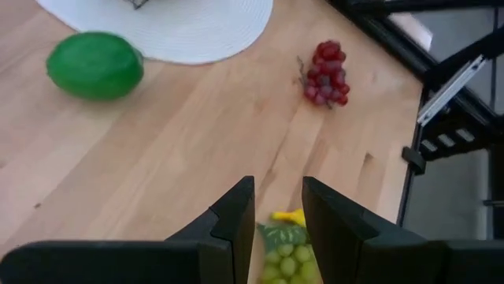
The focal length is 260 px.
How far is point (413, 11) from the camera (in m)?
0.457
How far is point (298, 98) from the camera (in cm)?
40.1
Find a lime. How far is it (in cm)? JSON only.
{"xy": [93, 63], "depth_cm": 24.0}
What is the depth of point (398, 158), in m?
0.452
